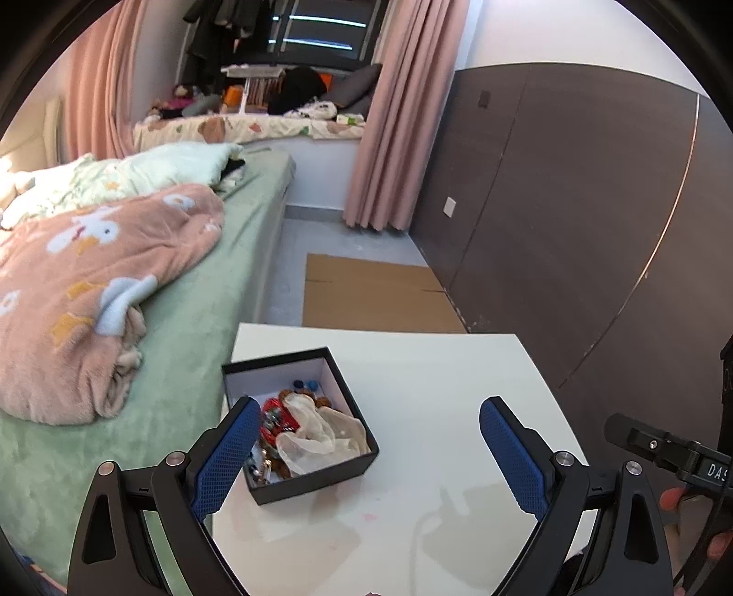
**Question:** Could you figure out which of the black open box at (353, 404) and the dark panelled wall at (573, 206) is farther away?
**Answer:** The dark panelled wall

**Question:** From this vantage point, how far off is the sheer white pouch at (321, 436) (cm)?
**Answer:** 20.4 cm

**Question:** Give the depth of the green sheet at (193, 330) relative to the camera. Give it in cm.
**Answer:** 31.5 cm

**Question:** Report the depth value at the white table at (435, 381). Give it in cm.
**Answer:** 34.3 cm

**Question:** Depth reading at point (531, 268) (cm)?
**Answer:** 81.5 cm

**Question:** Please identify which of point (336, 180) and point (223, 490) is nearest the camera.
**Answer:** Point (223, 490)

